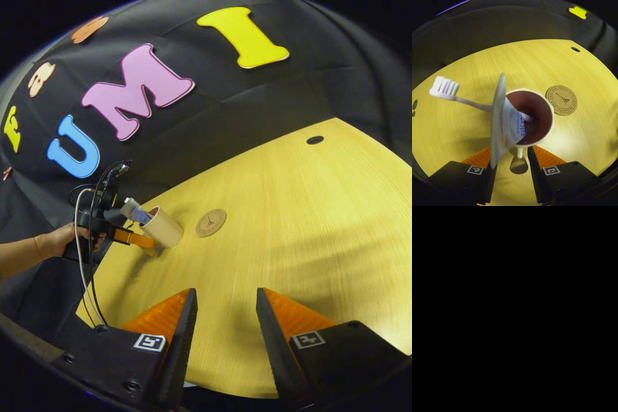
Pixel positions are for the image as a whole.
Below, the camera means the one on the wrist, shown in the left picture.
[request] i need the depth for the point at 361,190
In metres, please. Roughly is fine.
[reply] 0.23 m
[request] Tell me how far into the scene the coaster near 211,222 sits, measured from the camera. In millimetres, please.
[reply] 428 mm
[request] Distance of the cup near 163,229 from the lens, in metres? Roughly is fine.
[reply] 0.44 m
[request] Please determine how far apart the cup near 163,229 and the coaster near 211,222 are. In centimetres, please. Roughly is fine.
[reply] 12 cm
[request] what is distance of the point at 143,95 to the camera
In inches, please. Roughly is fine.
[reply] 20 in
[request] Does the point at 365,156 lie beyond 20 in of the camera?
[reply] No
